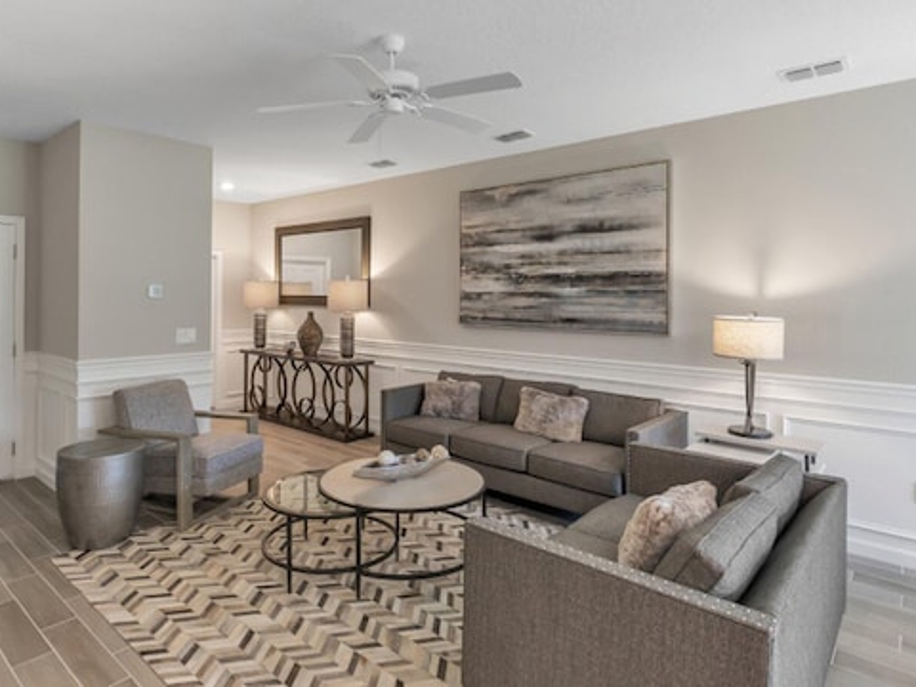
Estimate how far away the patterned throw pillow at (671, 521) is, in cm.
185.9
